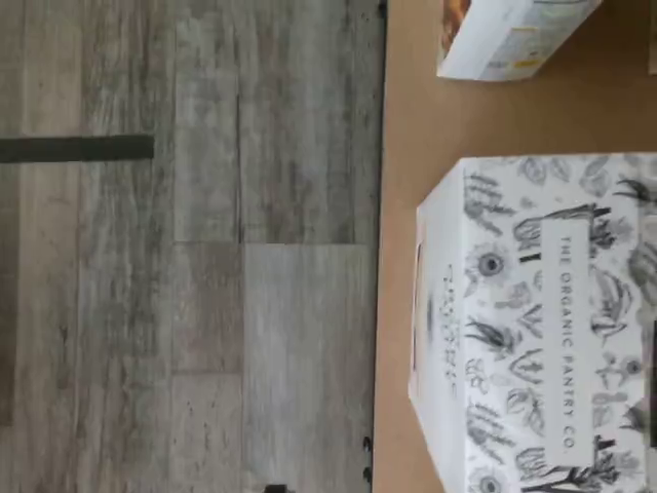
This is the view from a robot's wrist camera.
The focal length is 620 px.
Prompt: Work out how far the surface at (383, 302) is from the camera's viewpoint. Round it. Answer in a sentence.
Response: Relative to the camera, the surface at (383, 302) sits at a depth of 15 inches.

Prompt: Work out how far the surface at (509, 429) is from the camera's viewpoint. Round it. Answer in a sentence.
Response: Relative to the camera, the surface at (509, 429) sits at a depth of 8 inches.

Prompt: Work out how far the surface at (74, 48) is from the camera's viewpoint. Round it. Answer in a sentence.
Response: Relative to the camera, the surface at (74, 48) sits at a depth of 18 inches.

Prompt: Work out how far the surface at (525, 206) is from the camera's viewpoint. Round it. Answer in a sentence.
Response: Relative to the camera, the surface at (525, 206) sits at a depth of 8 inches.

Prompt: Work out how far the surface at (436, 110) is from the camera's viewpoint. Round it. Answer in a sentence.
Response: Relative to the camera, the surface at (436, 110) sits at a depth of 15 inches.

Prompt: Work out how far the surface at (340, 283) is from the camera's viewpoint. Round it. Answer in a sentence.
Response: Relative to the camera, the surface at (340, 283) sits at a depth of 18 inches.

